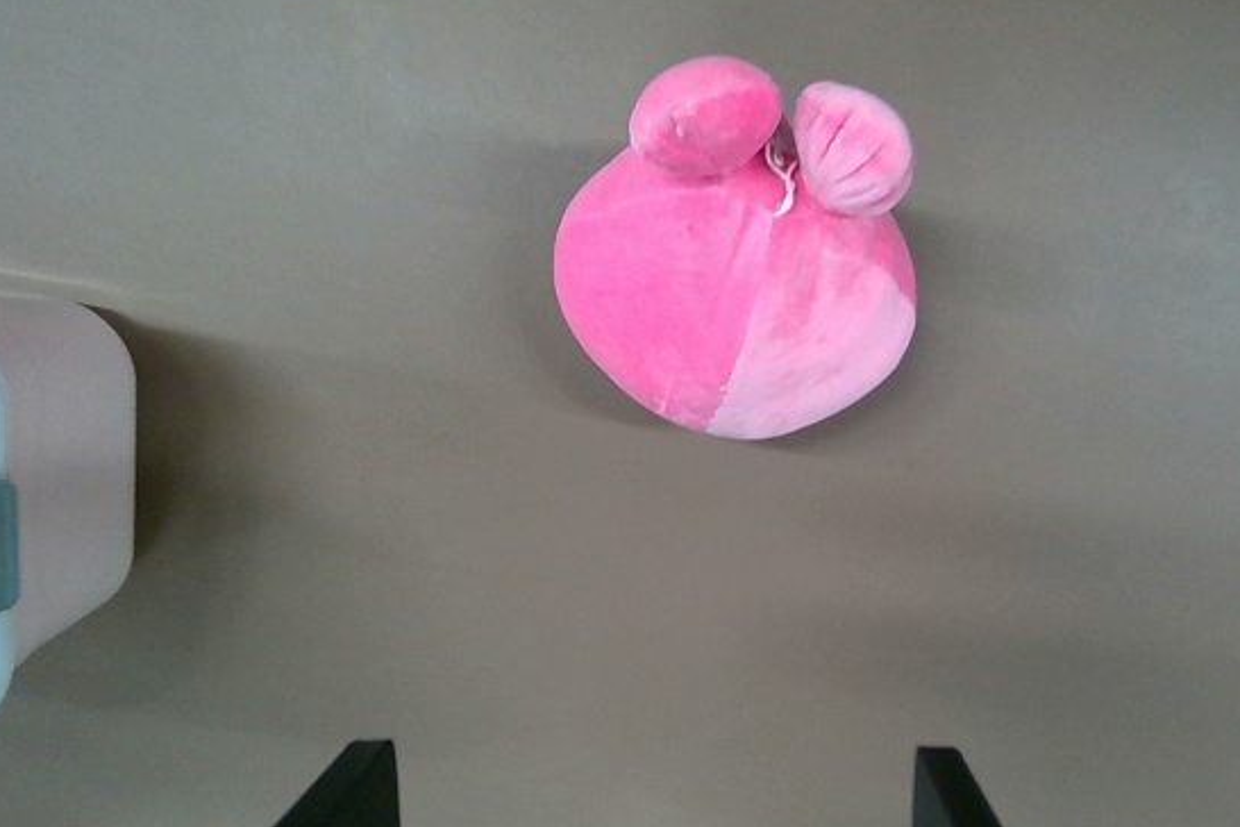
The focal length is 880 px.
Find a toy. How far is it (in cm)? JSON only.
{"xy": [741, 285], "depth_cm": 37.5}
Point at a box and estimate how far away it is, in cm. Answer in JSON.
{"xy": [48, 491], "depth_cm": 43.9}
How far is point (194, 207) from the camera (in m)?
0.514
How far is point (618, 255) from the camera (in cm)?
40.5
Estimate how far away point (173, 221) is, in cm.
51.6
